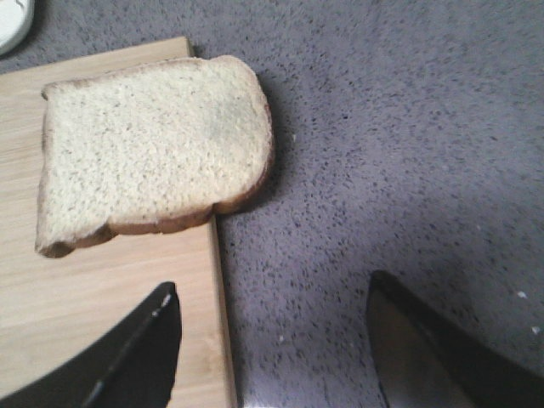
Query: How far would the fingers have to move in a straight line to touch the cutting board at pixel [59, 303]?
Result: Approximately 0.171 m.
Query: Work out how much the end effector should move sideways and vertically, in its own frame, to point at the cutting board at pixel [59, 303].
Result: 0.120 m to the left / 0.069 m down.
